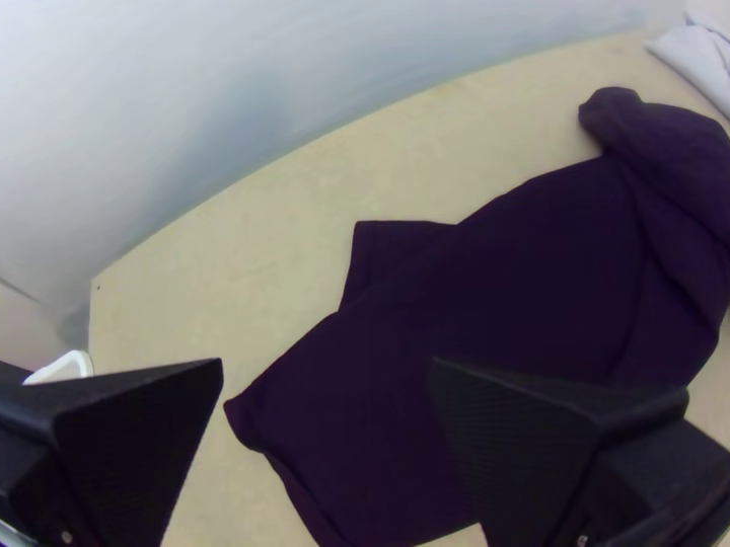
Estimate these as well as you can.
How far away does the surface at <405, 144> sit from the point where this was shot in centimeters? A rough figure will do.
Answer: About 36 cm
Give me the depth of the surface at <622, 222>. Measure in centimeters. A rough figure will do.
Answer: About 24 cm
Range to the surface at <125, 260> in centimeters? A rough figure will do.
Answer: About 43 cm
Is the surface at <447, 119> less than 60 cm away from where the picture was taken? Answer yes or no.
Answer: Yes
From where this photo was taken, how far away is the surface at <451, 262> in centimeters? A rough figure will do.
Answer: About 28 cm
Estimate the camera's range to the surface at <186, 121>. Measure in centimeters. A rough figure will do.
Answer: About 43 cm
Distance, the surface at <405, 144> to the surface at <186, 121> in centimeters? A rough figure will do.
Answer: About 32 cm
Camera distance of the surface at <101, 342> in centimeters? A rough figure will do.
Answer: About 38 cm
